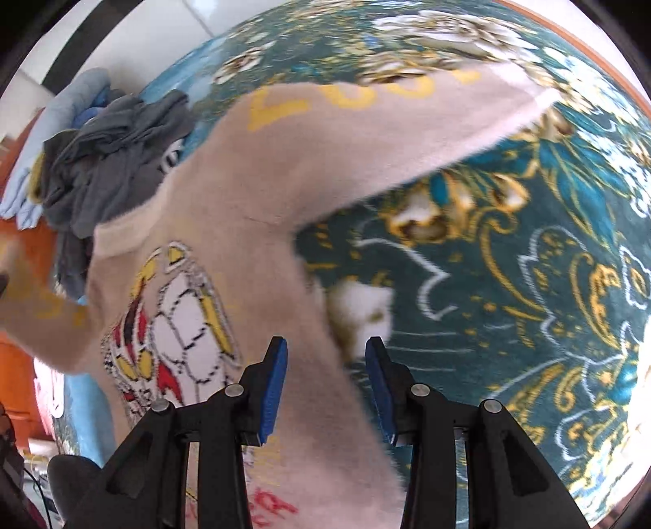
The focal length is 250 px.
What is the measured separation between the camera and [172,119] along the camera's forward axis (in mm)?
282

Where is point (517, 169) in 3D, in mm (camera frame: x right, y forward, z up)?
(144, 129, 82)

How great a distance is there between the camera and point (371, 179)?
0.537 feet

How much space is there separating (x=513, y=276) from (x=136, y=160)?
43.7 cm

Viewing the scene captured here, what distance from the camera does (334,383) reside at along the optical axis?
0.140m

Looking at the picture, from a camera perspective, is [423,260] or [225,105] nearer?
[423,260]

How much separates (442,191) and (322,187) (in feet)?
0.277

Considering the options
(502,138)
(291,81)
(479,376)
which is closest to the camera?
(479,376)

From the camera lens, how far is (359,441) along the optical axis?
0.407ft

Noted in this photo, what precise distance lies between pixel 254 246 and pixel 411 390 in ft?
0.465

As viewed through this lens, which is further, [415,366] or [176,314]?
[176,314]

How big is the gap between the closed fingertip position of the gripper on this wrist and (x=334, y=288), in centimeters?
4.2

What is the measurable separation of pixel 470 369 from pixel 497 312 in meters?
0.036

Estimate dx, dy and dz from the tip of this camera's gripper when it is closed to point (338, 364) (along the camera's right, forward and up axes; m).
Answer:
(0.008, 0.014, -0.015)

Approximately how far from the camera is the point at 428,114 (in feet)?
0.537

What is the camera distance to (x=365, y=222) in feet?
0.529

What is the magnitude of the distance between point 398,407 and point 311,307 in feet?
0.313

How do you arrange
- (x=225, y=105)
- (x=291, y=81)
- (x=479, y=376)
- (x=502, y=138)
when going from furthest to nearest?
(x=225, y=105)
(x=291, y=81)
(x=502, y=138)
(x=479, y=376)

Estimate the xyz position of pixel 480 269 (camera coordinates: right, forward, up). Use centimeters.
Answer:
(9.3, 12.6, 0.6)

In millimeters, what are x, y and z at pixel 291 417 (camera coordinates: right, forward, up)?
(-20, 139, -87)

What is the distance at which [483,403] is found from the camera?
0.207 feet

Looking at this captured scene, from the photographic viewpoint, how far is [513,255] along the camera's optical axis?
0.119 metres

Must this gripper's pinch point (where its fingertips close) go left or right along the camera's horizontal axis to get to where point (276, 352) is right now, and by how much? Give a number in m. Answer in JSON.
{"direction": "left", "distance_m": 0.021}

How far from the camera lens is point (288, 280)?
0.165 meters

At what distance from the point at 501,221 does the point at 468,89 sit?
0.158m

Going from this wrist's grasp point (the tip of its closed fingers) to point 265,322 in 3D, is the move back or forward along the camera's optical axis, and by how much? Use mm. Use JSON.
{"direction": "forward", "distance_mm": 29}

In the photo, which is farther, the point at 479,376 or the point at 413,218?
the point at 413,218
